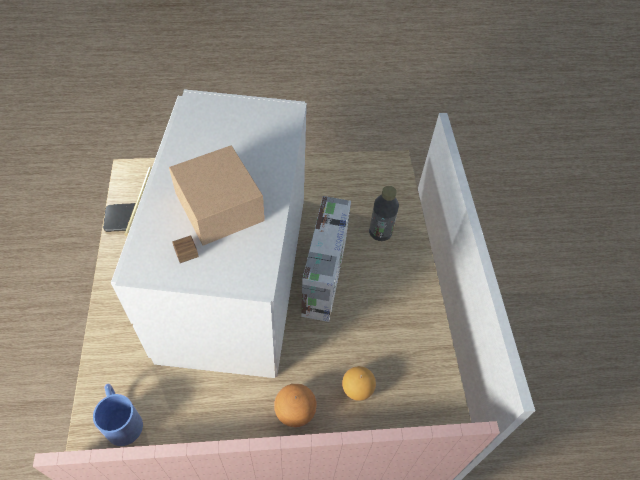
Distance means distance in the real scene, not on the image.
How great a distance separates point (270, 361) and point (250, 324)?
0.482ft

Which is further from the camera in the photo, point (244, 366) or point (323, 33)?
point (323, 33)

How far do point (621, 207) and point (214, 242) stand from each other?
204.2 cm

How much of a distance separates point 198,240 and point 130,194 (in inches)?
20.23

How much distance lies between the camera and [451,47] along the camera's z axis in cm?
294.6

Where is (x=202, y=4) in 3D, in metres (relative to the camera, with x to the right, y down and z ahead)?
(-0.627, -1.256, 3.067)

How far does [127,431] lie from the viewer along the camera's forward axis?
99.2 centimetres

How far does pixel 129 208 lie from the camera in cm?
132.7

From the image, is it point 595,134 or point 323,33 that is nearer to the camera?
point 595,134

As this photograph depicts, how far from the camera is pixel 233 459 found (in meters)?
0.975

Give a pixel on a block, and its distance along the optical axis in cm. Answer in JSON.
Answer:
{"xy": [185, 249], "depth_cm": 88.7}

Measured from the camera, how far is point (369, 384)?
1063 millimetres

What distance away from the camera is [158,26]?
9.660ft

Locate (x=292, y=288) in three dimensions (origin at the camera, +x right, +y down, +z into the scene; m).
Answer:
(-0.059, 0.104, 1.233)

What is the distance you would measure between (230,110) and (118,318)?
0.480m

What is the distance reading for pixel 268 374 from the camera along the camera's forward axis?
43.53 inches

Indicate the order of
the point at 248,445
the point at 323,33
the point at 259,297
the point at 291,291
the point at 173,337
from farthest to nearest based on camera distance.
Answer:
1. the point at 323,33
2. the point at 291,291
3. the point at 173,337
4. the point at 248,445
5. the point at 259,297

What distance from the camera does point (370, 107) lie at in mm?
2666
